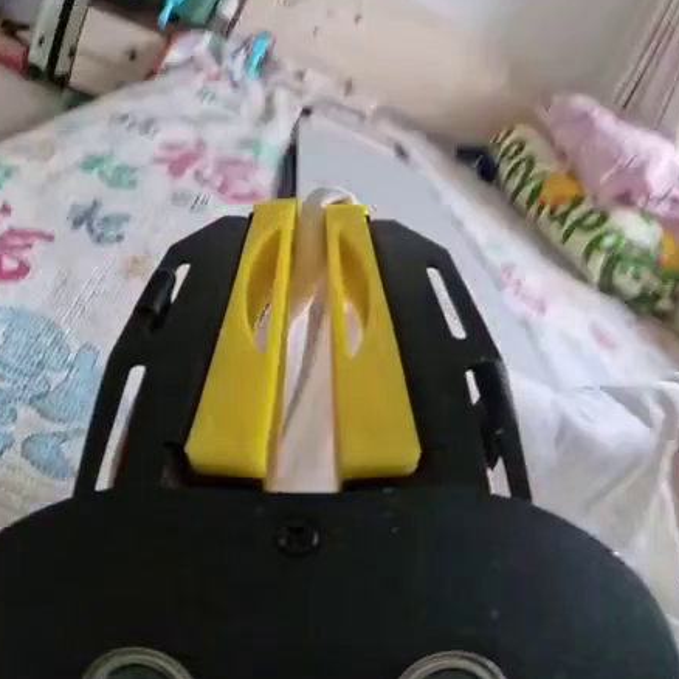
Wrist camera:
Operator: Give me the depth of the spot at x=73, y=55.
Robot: about 158.4 centimetres
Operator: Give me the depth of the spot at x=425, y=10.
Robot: about 205.0 centimetres
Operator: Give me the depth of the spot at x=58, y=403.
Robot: about 36.4 centimetres
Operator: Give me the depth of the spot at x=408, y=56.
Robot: about 221.3 centimetres
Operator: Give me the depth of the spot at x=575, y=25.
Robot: about 212.5 centimetres
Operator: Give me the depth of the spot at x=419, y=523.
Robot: about 5.9 centimetres
